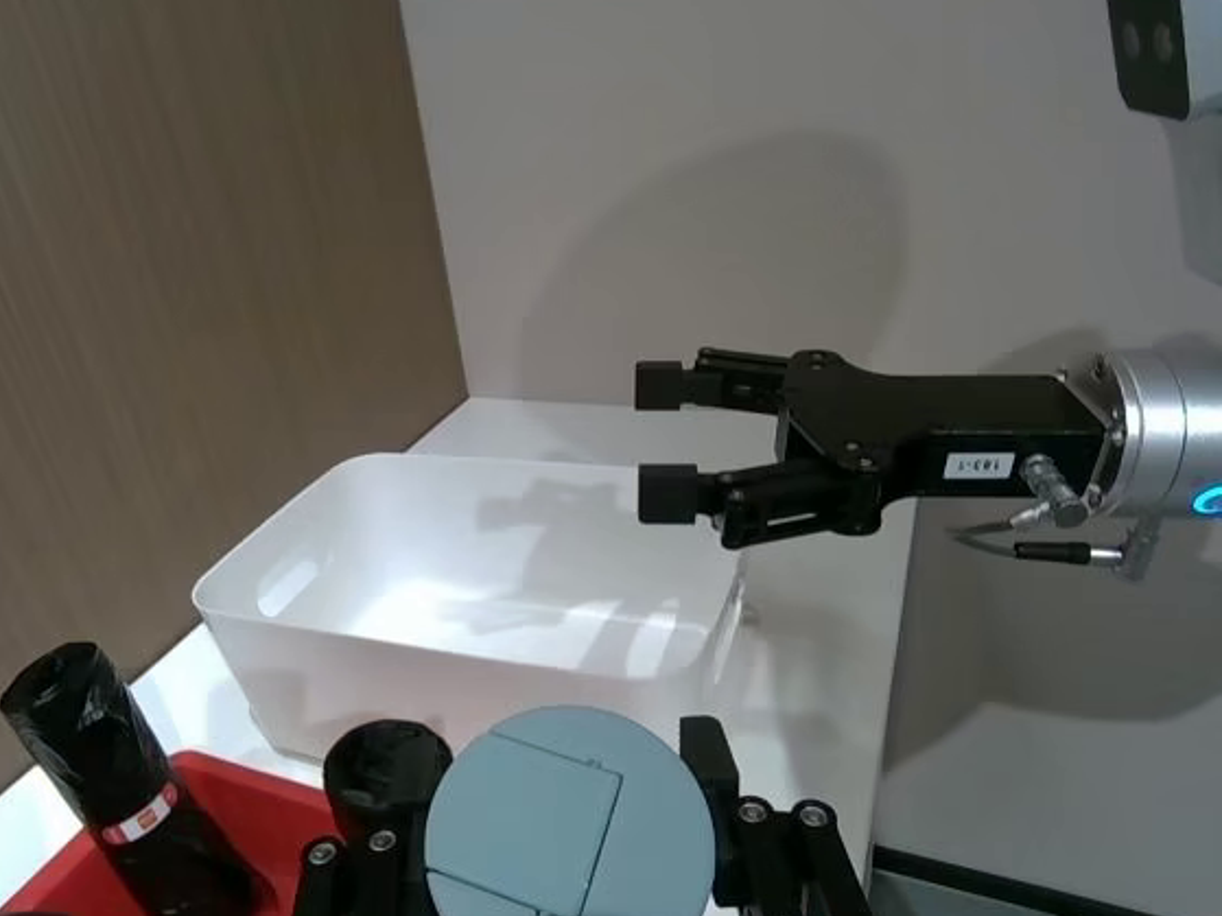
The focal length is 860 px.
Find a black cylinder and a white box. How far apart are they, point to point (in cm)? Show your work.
Black cylinder: pixel (68, 705), depth ≈ 34.2 cm
White box: pixel (442, 591), depth ≈ 64.6 cm
Gap across the image ≈ 12.1 cm
Depth gap = 64.6 - 34.2 = 30.4 cm
Distance = sqrt(gap across the image^2 + depth gap^2) = sqrt(12.1^2 + 30.4^2) = 32.7 cm
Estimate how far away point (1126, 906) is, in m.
1.029
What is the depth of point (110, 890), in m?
0.396
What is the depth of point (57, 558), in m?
0.554
